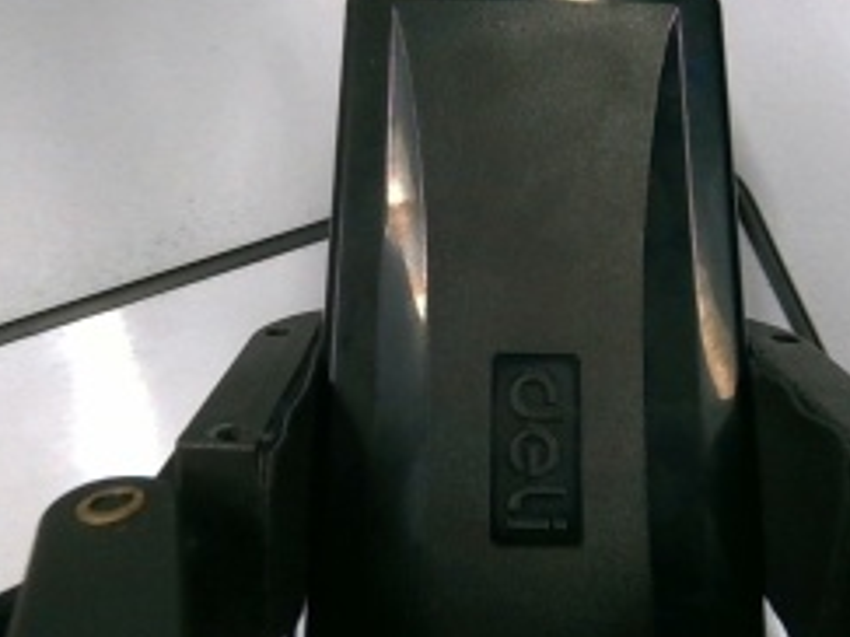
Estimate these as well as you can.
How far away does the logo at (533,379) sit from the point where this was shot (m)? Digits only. 0.078
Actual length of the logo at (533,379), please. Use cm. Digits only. 1.9
